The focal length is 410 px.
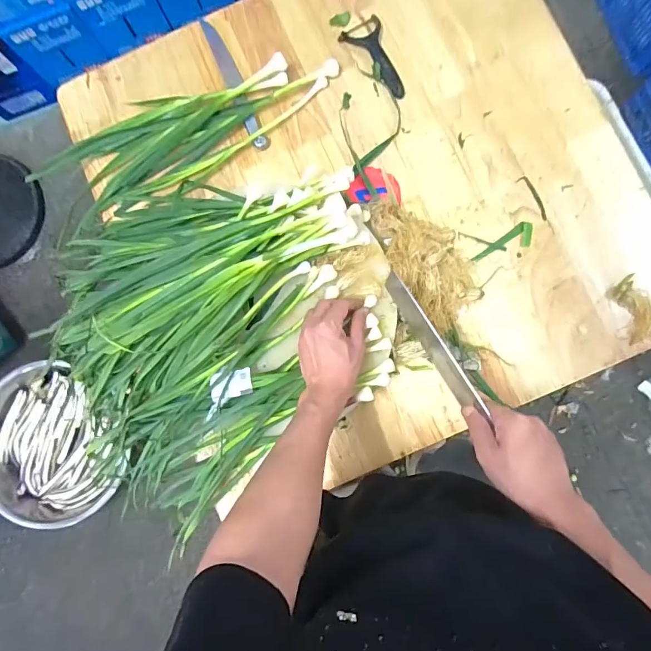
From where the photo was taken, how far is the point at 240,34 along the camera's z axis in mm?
677

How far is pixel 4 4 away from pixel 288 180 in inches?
43.57

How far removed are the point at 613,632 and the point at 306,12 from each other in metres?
0.846

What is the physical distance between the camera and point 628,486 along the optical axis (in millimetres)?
1292

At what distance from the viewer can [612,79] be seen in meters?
1.365

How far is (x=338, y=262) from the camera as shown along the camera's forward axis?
1.891ft

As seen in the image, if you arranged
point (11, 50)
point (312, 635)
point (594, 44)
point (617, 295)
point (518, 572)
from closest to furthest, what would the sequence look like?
point (312, 635) → point (518, 572) → point (617, 295) → point (11, 50) → point (594, 44)

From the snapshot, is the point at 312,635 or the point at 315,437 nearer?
the point at 312,635

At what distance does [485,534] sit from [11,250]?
1.640 m

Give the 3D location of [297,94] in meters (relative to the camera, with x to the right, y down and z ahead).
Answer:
(-0.043, -0.364, 0.653)

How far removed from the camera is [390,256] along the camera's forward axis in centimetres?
60.1

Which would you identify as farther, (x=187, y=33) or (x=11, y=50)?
(x=11, y=50)

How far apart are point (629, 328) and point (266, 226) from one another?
0.537m

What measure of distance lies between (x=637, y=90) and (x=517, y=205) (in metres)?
1.123

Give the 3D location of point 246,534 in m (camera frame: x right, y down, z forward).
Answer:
(-0.065, 0.172, 0.342)

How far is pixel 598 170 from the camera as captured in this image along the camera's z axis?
0.626m

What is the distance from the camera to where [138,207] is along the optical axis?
654mm

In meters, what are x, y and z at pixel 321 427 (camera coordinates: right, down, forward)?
(-0.004, 0.110, 0.445)

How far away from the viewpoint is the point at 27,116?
1441mm

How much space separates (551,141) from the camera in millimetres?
629

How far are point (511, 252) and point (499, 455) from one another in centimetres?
32.6

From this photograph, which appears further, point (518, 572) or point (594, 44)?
point (594, 44)

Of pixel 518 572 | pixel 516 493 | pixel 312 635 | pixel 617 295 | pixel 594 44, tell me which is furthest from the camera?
pixel 594 44
